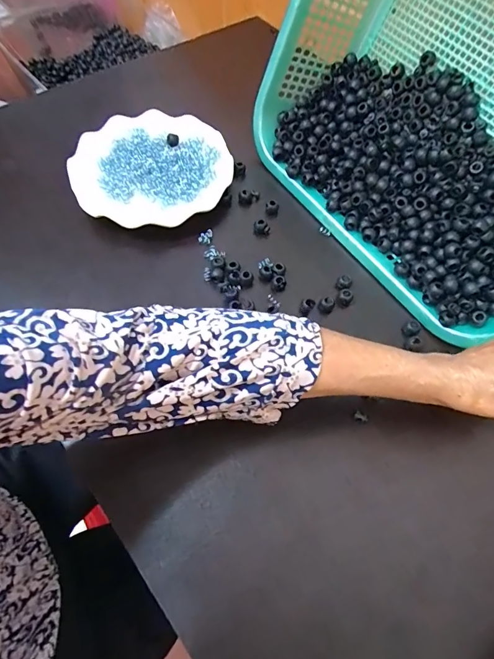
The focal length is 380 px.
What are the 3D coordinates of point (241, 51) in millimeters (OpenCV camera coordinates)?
(-10, -490, 677)

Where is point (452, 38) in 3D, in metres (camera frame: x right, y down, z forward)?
(0.204, -0.290, 0.382)

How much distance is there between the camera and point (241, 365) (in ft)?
0.84

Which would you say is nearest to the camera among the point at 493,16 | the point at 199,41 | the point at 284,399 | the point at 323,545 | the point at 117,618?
the point at 284,399

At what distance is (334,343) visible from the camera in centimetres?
27.9

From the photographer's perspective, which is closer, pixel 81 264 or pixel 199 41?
pixel 81 264

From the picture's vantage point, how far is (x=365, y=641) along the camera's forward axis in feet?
0.95

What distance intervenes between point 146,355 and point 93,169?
312mm

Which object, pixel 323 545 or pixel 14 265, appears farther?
pixel 14 265

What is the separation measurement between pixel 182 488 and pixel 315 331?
173 millimetres

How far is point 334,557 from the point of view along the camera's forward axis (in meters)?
0.31

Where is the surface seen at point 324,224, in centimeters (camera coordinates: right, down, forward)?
(9.1, -12.4, 45.0)

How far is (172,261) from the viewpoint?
1.490ft

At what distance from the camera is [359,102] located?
1.460ft

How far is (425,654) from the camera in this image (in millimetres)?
284

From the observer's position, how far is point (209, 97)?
0.72 m

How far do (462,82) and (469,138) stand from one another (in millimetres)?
54

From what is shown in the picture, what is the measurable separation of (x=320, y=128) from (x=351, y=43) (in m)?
0.10

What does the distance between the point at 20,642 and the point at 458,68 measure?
652 mm

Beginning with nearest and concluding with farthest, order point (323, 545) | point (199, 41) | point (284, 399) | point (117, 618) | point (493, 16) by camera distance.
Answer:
point (284, 399) → point (323, 545) → point (493, 16) → point (117, 618) → point (199, 41)

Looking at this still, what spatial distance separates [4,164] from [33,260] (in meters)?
0.16

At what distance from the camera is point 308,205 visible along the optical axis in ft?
1.52
